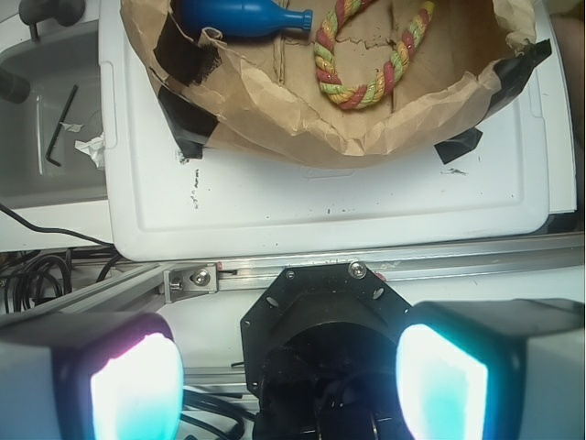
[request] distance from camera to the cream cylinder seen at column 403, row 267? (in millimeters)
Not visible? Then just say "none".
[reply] none
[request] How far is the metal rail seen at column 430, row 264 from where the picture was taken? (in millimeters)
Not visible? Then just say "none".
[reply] about 281 millimeters
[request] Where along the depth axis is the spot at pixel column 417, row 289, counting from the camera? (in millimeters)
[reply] about 283 millimeters
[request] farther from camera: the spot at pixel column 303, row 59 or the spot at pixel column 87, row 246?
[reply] the spot at pixel column 87, row 246
